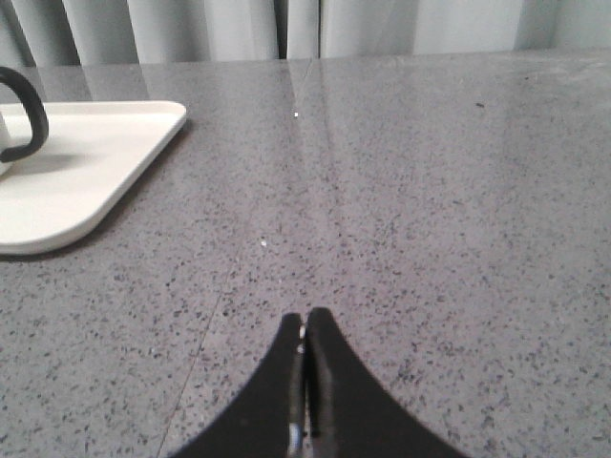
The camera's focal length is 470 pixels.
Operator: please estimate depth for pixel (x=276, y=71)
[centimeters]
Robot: The camera is 55.3cm from pixel (x=276, y=71).
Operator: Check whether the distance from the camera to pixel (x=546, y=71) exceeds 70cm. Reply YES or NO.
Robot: NO
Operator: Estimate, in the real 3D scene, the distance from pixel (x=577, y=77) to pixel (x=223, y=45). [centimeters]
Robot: They're about 40.7cm apart.
